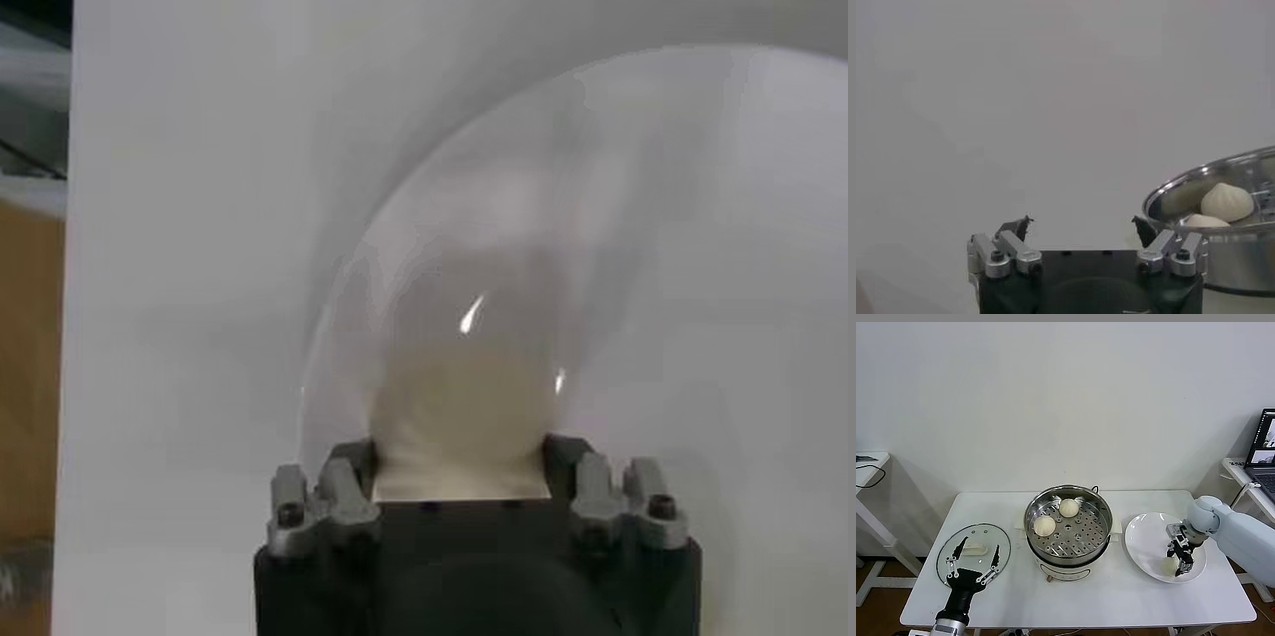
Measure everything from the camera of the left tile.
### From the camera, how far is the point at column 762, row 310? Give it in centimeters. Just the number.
23.3

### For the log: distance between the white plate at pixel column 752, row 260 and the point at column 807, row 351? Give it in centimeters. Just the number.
4.6

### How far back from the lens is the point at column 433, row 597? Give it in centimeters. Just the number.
12.7

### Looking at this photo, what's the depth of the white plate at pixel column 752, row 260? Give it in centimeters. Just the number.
23.0

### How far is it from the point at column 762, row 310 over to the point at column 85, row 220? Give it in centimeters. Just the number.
29.8

